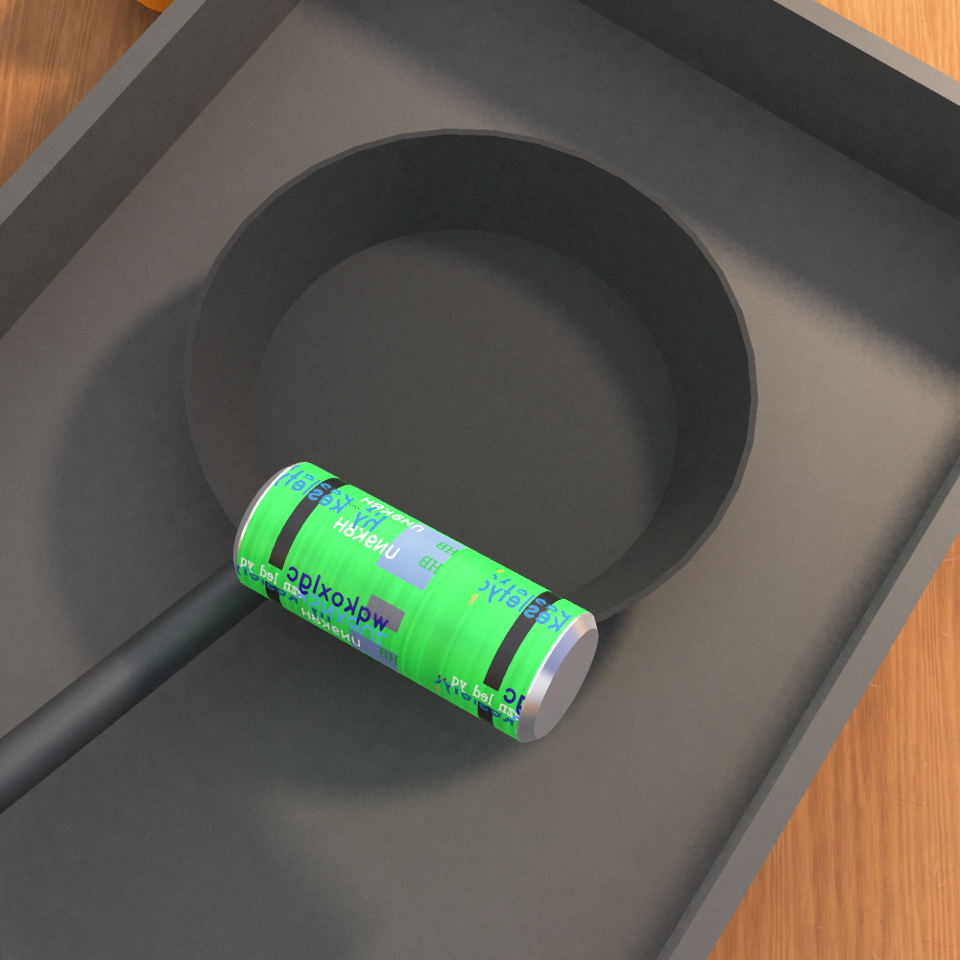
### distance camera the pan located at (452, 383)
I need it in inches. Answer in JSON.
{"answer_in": 32.4}

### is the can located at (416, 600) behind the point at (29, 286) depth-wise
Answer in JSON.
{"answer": false}

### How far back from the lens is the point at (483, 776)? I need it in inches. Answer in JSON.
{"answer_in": 29.9}

